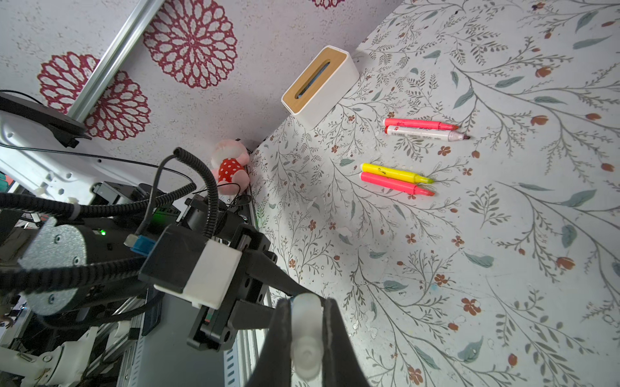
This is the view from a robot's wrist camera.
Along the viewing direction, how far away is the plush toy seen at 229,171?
595 mm
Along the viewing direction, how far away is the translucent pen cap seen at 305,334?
81 mm
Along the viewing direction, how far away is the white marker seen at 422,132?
349 mm
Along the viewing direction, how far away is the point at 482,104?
322 mm
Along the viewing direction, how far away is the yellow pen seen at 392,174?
350 mm
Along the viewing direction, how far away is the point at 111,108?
561 mm
